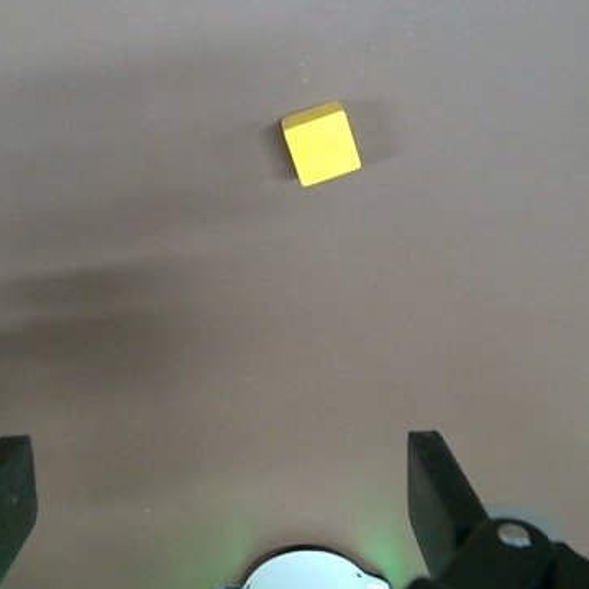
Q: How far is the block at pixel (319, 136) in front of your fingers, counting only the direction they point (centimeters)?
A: That'd be 34.6 cm.
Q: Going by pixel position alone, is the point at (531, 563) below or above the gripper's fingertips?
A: In the camera image, the point at (531, 563) is below the gripper's fingertips.
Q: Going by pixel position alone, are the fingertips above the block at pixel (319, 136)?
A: No.
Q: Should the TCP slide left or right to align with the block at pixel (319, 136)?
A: For the block at pixel (319, 136), it's right.
